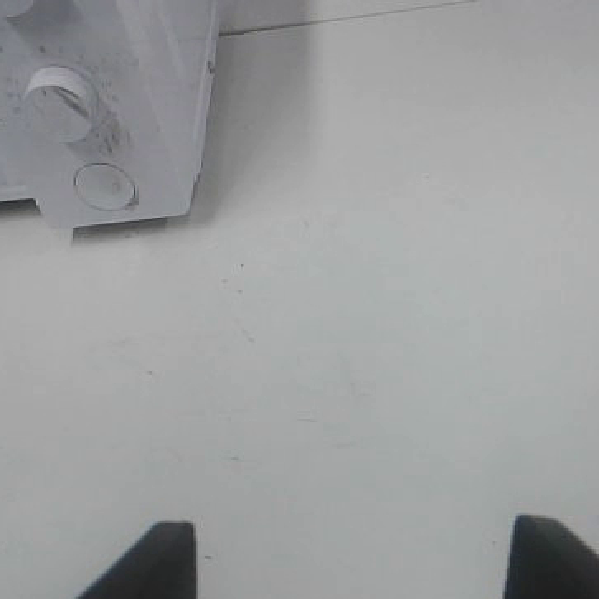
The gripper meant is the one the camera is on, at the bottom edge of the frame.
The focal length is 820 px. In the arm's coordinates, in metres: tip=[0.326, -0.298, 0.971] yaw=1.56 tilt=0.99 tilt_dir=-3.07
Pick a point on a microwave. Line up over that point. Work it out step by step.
Microwave: pixel (137, 83)
Spot straight below the gripper: below the picture
Error right in the picture ≈ -0.130 m
Error up in the picture ≈ 0.345 m
Picture right, in the arm's axes = (cos(yaw), sin(yaw)) = (cos(1.56), sin(1.56)) = (0.011, 1.000)
Picture up, in the arm's axes = (-sin(yaw), cos(yaw)) = (-1.000, 0.011)
Move = error right * picture right + error up * picture up = -0.130 * (0.011, 1.000) + 0.345 * (-1.000, 0.011) = (-0.346, -0.126) m
Goal = tip + move = (0.326, -0.298) + (-0.346, -0.126) = (-0.020, -0.424) m
Length of the move = sqrt((-0.346)^2 + (-0.126)^2) = 0.368 m
Already lined up (within 0.02 m)? 0.368 >= 0.02, so no
